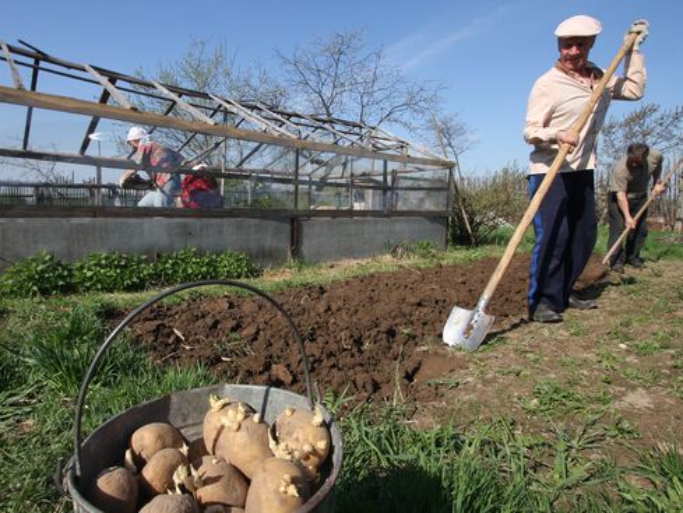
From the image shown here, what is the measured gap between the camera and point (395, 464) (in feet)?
6.08

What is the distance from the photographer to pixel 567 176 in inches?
148

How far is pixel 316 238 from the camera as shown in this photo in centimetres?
817

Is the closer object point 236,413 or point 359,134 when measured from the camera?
point 236,413

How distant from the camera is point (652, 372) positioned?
282cm

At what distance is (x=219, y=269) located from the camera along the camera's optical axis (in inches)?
257

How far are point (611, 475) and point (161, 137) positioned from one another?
8.99 m

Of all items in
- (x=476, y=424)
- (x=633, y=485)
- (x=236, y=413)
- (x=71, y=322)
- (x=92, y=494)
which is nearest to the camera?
(x=92, y=494)

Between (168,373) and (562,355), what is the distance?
8.09 ft

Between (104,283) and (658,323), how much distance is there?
5507 mm

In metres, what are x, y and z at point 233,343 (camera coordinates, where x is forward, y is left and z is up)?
(3.21, 0.75, -0.60)

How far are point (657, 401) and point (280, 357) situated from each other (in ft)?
6.82

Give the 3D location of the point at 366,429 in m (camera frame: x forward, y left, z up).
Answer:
(2.05, -0.11, -0.76)

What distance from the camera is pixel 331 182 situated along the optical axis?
8742 mm

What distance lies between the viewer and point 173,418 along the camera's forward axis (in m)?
1.52

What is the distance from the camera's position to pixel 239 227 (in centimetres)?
712

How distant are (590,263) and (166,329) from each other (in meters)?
6.12

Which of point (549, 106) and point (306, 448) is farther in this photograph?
point (549, 106)

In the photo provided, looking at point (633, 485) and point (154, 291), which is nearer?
point (633, 485)

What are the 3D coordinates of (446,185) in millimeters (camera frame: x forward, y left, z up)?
(10741, -2364, 1619)

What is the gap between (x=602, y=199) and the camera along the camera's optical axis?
15.4 m

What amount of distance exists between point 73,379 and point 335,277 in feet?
13.9

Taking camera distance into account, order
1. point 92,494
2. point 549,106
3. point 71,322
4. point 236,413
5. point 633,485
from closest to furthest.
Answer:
point 92,494 < point 236,413 < point 633,485 < point 71,322 < point 549,106
